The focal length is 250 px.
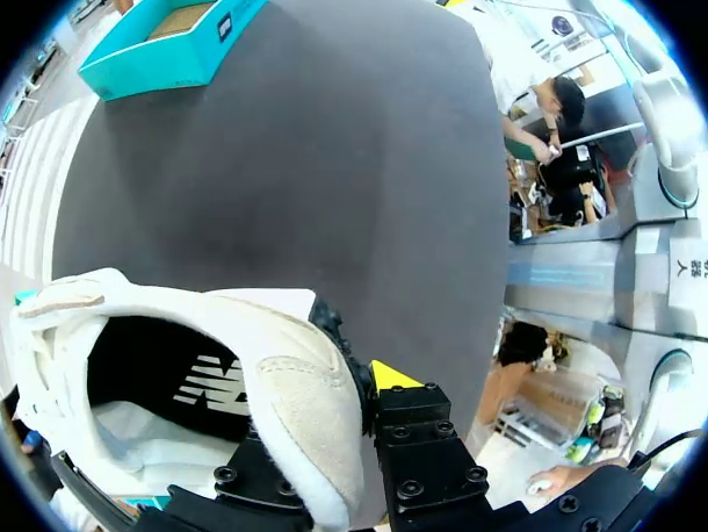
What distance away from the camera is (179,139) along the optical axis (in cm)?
28.6

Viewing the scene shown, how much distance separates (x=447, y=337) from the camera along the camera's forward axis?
415 mm

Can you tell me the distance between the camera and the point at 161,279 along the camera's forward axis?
285 mm

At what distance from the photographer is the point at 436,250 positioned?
40.6cm

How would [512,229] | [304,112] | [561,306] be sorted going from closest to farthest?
[304,112] → [561,306] → [512,229]

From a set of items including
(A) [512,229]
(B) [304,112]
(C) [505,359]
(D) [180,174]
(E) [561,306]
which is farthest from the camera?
(C) [505,359]

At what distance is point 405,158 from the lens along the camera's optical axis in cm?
39.0

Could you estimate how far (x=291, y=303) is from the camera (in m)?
0.122

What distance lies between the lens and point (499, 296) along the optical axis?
0.452 meters

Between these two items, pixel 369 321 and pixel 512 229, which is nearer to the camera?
pixel 369 321

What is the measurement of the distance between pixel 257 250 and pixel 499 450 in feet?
3.073

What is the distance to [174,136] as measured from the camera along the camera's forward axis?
28.2cm

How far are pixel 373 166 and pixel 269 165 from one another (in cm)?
16.3

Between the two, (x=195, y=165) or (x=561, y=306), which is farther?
(x=561, y=306)

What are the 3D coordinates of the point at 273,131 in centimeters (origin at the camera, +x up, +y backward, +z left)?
(21.1, -33.0, 12.6)

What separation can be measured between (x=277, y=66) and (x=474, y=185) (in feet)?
1.459

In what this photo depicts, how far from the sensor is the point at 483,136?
446mm

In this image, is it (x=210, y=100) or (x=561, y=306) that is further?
(x=561, y=306)

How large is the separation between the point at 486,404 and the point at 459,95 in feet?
6.266

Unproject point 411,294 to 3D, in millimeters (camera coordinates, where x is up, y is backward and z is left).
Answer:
(-46, -393, -94)

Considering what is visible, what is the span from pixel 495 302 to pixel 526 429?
1734 mm

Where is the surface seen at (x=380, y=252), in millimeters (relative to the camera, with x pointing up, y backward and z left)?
(21, -377, -40)

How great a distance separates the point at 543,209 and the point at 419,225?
1907 millimetres
